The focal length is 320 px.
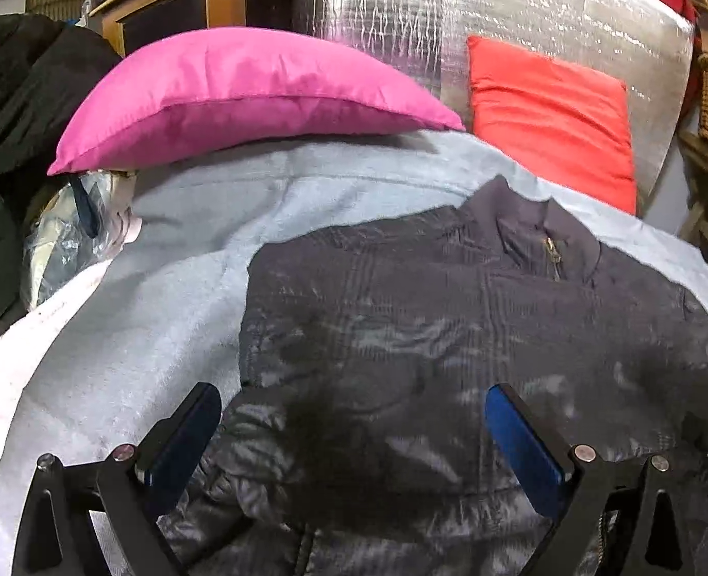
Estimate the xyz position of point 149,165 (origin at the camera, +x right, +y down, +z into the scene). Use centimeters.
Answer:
(-20.1, -12.3, 25.0)

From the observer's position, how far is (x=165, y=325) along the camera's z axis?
0.21 meters

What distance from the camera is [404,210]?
290 mm

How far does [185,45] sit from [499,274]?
33.2cm

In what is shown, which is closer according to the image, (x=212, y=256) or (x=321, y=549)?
(x=321, y=549)

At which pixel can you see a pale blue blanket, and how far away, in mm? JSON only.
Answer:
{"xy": [146, 302], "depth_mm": 227}

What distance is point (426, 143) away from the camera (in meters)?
0.33

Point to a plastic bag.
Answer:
(68, 230)

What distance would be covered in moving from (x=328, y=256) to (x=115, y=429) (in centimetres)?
19.4

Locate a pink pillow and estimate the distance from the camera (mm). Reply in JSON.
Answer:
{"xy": [249, 85], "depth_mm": 204}

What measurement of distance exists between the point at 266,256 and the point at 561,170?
0.51m

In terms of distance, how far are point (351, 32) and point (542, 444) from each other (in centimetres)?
78.8

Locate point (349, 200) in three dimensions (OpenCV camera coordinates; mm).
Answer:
(-4, -82, 292)

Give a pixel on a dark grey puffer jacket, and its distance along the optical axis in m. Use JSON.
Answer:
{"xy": [403, 312], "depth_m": 0.201}

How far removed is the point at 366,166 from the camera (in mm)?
298

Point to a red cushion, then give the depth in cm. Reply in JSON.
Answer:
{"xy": [553, 116], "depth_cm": 44.8}

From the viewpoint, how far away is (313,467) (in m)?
0.12

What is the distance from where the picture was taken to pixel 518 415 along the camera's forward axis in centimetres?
8.3

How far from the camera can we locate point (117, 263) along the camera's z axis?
11.07 inches

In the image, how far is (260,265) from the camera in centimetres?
22.3

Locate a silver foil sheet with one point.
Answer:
(506, 8)

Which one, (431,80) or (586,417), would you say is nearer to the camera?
(586,417)

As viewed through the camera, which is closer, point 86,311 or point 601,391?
point 601,391
